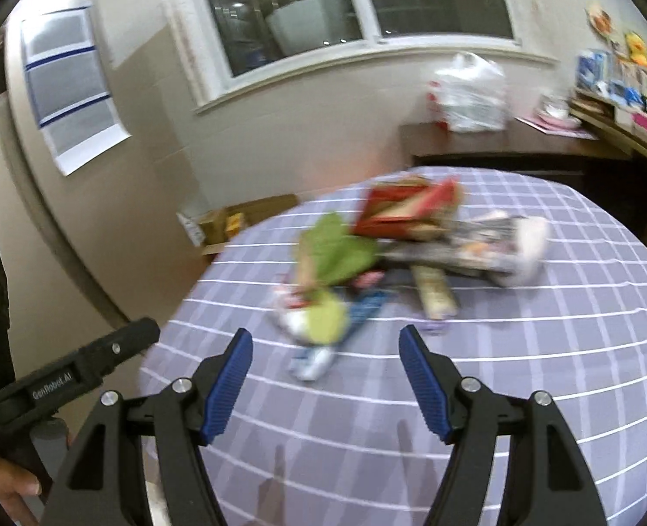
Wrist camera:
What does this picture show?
A black gripper with blue pads is held open in front of a round table with a checked cloth and a blurry pile of colorful wrappers and packets on it.

Depth estimate for the spot at (378, 463), please.
Estimated at 119 millimeters.

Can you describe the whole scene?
A round table covered with a purple-grey checked cloth holds a blurred heap of red, green, silver and blue packaging, with a black two-jawed gripper in the foreground. Behind it are a tiled wall with a white-framed window, a dark brown surface with a white plastic bag on it, and a shelf of small items at the right. Sheets of paper hang on a pale surface at the upper left, and a hand is partly visible at the lower left.

